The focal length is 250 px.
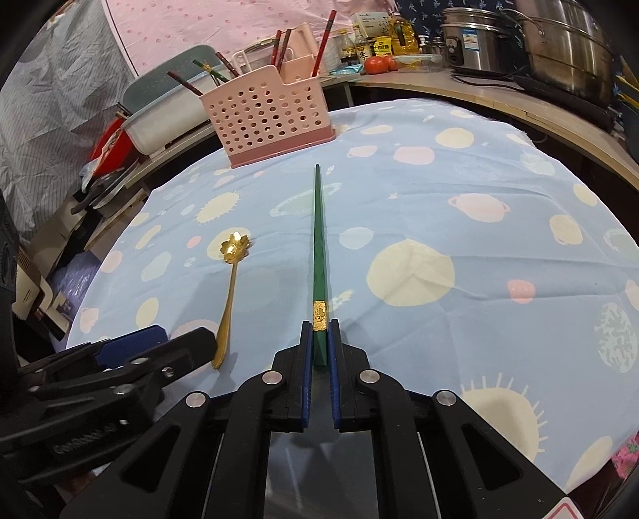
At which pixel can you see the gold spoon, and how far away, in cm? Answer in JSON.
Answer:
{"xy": [230, 288], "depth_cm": 17.9}

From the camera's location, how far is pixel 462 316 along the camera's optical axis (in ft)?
0.372

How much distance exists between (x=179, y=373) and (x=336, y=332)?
0.077 m

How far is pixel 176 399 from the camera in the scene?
12.3 cm

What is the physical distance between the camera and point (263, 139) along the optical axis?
34.2 centimetres

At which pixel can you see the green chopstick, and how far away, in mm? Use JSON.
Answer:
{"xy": [318, 239], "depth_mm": 179}

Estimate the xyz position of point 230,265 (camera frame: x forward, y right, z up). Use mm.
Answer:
(198, -76, 3)

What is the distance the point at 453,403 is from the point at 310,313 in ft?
0.317

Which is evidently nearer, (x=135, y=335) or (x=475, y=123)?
(x=135, y=335)

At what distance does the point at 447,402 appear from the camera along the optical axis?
0.205ft

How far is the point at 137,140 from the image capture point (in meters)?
0.556

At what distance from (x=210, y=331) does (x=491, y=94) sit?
0.596 metres

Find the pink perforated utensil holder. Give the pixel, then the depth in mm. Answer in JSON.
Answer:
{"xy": [264, 116], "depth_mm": 314}

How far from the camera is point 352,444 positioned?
8.9cm

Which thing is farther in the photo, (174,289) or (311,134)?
(311,134)

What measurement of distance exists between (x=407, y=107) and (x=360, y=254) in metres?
0.413

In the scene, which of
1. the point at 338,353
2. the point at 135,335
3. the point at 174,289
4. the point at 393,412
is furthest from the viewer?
the point at 174,289

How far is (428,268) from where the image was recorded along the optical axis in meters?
0.140

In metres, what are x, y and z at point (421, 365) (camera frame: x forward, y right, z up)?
(0.104, 0.048, -0.046)

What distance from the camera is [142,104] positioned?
608mm
